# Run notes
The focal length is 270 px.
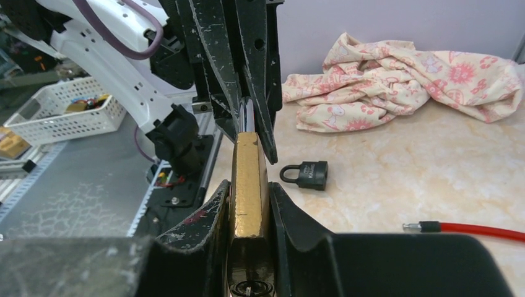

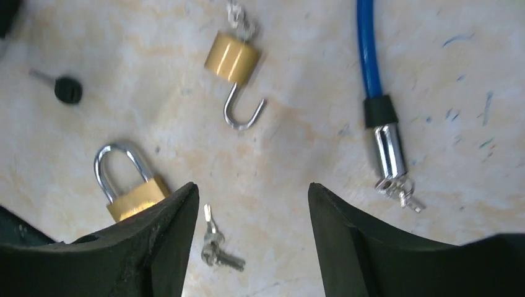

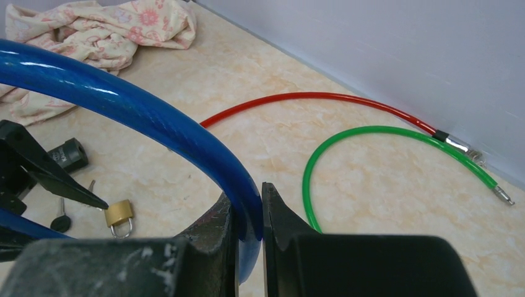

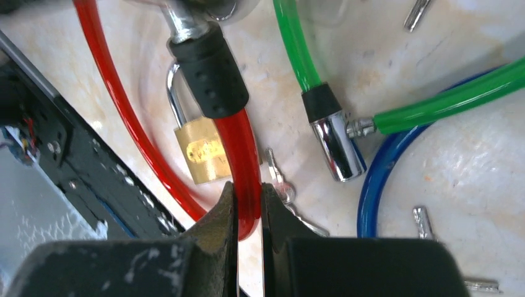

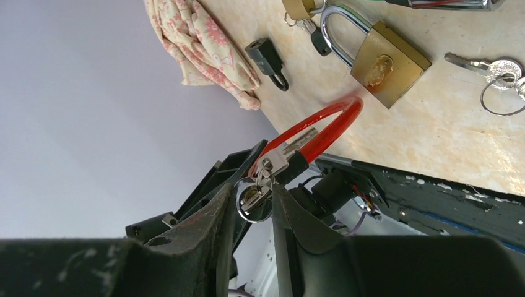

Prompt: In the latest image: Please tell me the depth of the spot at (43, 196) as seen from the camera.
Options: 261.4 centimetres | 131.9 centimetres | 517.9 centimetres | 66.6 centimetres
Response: 66.6 centimetres

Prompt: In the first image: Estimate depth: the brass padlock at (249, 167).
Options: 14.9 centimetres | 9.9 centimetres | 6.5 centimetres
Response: 9.9 centimetres

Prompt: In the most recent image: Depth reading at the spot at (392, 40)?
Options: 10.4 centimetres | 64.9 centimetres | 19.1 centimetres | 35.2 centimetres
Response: 19.1 centimetres

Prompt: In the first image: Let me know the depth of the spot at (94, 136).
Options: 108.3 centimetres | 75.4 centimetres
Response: 75.4 centimetres

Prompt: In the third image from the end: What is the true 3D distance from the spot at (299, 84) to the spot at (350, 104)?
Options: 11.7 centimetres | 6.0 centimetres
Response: 11.7 centimetres

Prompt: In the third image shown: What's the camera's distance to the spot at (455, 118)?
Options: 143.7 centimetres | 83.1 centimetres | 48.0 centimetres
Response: 48.0 centimetres

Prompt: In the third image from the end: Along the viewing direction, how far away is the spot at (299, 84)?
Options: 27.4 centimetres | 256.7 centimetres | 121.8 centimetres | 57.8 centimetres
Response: 57.8 centimetres

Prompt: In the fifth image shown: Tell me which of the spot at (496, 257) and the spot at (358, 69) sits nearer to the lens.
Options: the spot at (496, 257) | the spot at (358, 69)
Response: the spot at (496, 257)

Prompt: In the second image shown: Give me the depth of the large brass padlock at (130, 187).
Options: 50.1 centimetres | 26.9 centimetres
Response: 26.9 centimetres

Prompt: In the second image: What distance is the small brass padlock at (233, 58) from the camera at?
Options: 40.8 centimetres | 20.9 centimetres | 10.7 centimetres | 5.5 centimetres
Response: 20.9 centimetres

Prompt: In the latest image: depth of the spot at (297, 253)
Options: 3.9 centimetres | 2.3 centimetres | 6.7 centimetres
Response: 6.7 centimetres

